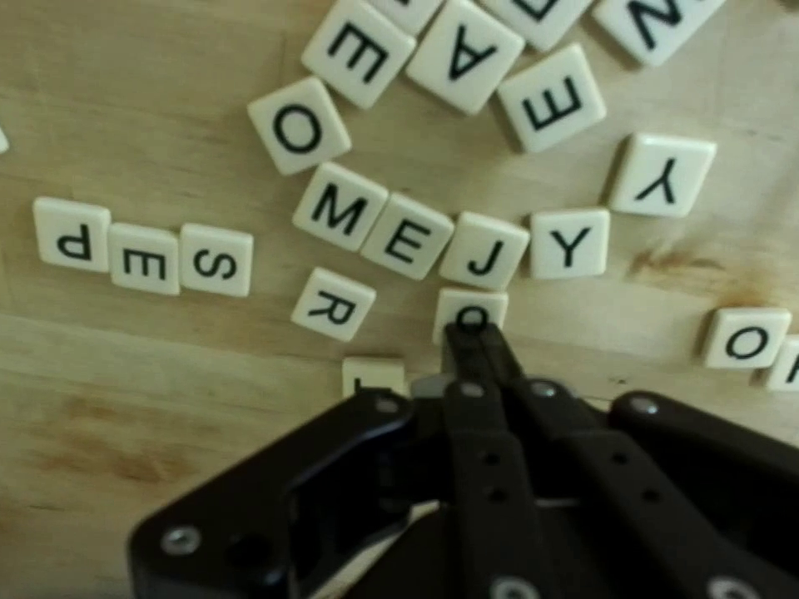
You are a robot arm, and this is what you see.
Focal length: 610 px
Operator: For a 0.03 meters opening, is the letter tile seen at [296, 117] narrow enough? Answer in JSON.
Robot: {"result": true}
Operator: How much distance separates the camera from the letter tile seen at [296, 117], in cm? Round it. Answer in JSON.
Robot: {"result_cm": 14}
